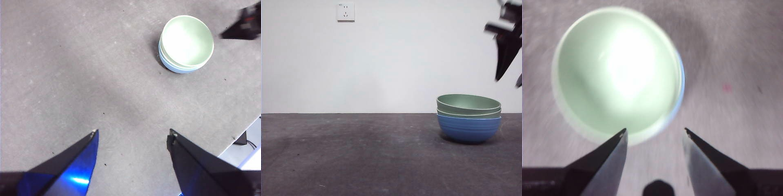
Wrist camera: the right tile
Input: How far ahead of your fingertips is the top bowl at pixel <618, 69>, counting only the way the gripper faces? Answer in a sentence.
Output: Moving straight along its axis, the tool tip reaches the level of the top bowl at pixel <618, 69> after 13.5cm.
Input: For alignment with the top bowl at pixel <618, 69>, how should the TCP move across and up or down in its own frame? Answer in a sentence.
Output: Lining the jaws up with the top bowl at pixel <618, 69> requires a translation of 5.1cm to the left and 1.7cm up.
